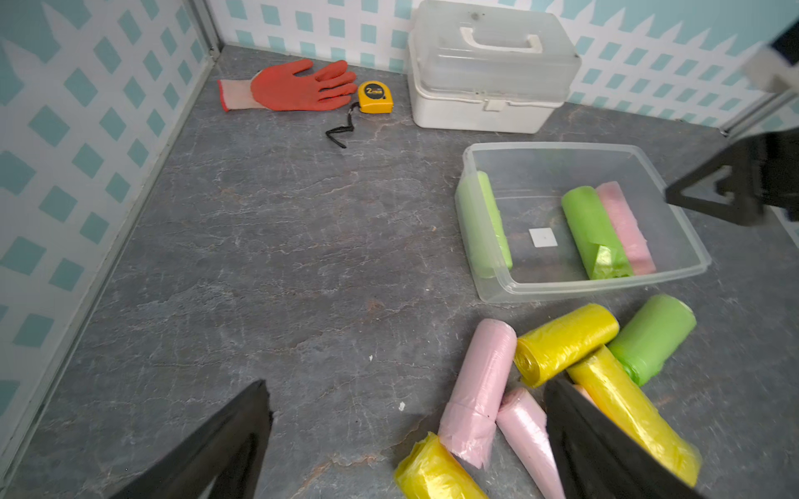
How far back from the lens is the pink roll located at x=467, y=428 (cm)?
The camera is 27 centimetres from the pink roll located at x=467, y=428.
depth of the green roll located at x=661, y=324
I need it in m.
0.36 metres or so.
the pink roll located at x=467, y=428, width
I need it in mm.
roughly 48 millimetres
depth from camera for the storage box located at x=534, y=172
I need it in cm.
Roughly 44 centimetres from the viewpoint.
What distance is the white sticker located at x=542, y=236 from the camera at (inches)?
About 17 inches from the camera.
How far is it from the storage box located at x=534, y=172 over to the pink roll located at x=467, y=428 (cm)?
Roughly 35 centimetres in a straight line.
